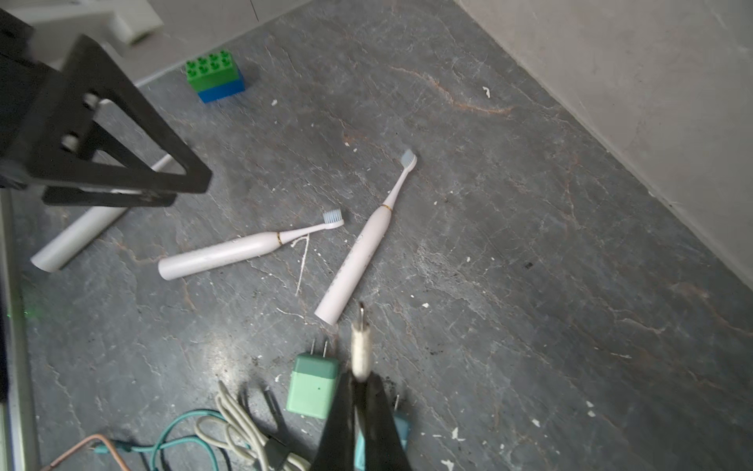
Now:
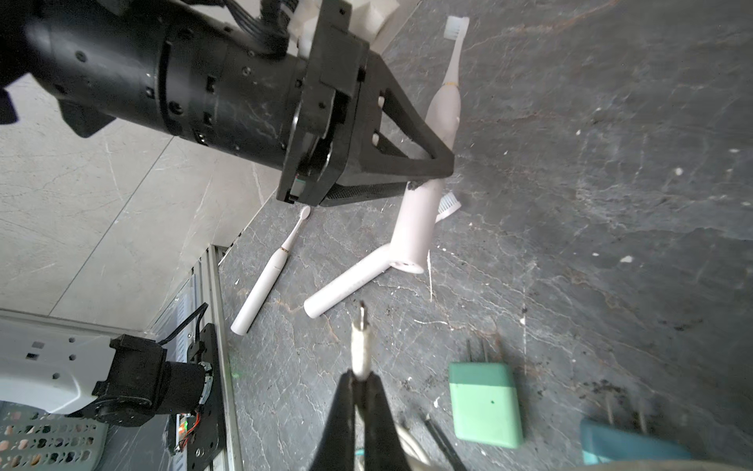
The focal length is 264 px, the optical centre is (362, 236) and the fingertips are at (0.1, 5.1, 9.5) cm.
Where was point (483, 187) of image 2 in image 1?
[364, 212]
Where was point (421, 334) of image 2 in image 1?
[279, 321]
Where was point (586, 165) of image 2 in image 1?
[430, 230]
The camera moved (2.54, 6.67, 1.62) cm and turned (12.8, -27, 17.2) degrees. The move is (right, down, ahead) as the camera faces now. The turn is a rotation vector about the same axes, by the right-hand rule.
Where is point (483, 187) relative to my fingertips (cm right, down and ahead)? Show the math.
Match in image 1: (364, 212)
Lens distortion: small
Without the rotation = (364, 212) rotated by (-12.8, 27, -17.2) degrees = (499, 252)
Disparity in y = 252 - 187 = 65 px
Pixels from centre = 252 - 236 = 16 px
Depth = (focal length * move down - pixels from centre * move ahead) / disparity = (264 * 6.67 - 16 * 1.62) / 65 = (1760.88 - 25.92) / 65 = 1734.96 / 65 = 26.7 cm
Right of the camera ≈ 12.2 cm
Down from the camera ≈ -4.6 cm
Offset = (right, down, depth) - fingertips = (12.2, -4.6, 26.7) - (0.1, 5.1, 9.5) = (12.1, -9.7, 17.2) cm
Is that point where the fingertips would close? no
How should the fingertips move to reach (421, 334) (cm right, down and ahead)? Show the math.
Match in image 1: (279, 321)
Lens distortion: small
Without the rotation = (279, 321) rotated by (-12.8, 27, -17.2) degrees = (444, 395)
Disparity in y = 395 - 334 = 61 px
Pixels from centre = 395 - 236 = 159 px
Depth = (focal length * move down - pixels from centre * move ahead) / disparity = (264 * 6.67 - 159 * 1.62) / 61 = (1760.88 - 257.58) / 61 = 1503.3 / 61 = 24.6 cm
Right of the camera ≈ 5.5 cm
Down from the camera ≈ 8.5 cm
Offset = (right, down, depth) - fingertips = (5.5, 8.5, 24.6) - (0.1, 5.1, 9.5) = (5.4, 3.4, 15.1) cm
Is that point where the fingertips would close? no
